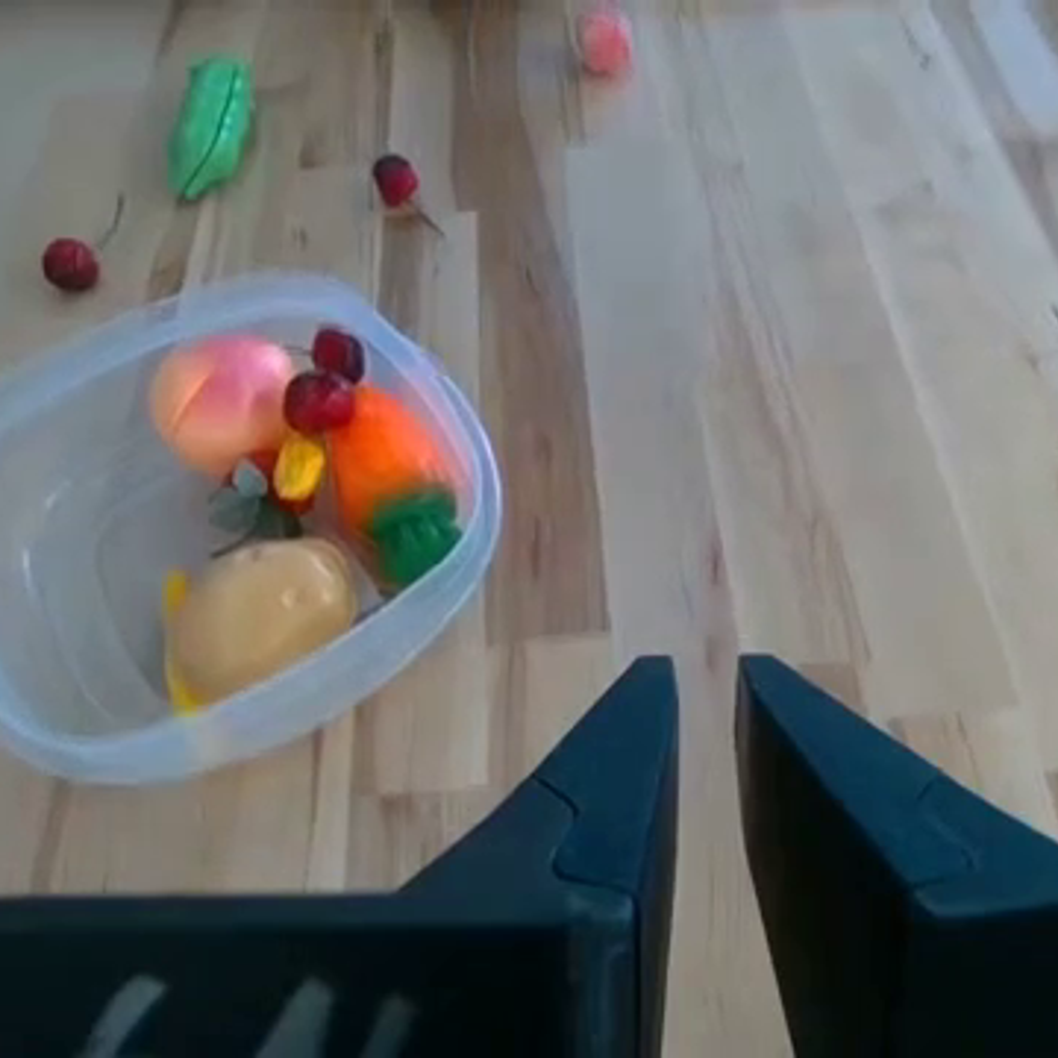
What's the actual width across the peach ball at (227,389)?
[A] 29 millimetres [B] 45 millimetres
[B] 45 millimetres
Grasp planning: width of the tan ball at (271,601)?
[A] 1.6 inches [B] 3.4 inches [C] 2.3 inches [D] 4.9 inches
[C] 2.3 inches
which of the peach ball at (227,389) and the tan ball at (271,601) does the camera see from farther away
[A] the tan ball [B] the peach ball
[B] the peach ball
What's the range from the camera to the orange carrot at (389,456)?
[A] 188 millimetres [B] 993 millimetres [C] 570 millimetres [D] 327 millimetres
[D] 327 millimetres
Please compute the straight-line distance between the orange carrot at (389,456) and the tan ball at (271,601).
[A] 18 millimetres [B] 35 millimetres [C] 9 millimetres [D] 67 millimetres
[D] 67 millimetres
